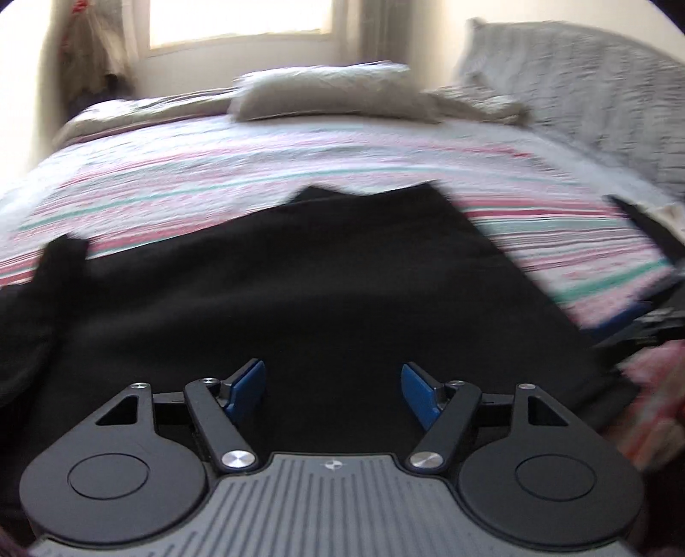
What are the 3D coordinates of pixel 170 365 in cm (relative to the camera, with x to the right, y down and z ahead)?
(-9.7, 4.0, 16.0)

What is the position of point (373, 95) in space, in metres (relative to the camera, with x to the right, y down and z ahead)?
(0.099, -0.597, 0.822)

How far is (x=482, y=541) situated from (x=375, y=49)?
8.927 ft

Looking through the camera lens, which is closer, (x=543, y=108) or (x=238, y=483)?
(x=238, y=483)

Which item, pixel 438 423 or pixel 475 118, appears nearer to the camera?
pixel 438 423

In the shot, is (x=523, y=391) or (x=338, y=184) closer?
(x=523, y=391)

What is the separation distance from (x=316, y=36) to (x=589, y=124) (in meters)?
1.95

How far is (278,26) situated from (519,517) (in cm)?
267.2

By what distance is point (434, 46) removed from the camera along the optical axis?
1.82 meters

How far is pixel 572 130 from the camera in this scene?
3.281 ft

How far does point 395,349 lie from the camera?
19.3cm

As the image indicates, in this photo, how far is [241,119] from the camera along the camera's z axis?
747 mm

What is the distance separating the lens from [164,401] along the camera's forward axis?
0.286ft

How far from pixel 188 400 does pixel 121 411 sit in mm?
23

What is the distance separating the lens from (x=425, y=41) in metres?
1.80

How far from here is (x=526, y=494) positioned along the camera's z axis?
1.76 inches

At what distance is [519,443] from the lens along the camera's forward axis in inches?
2.39
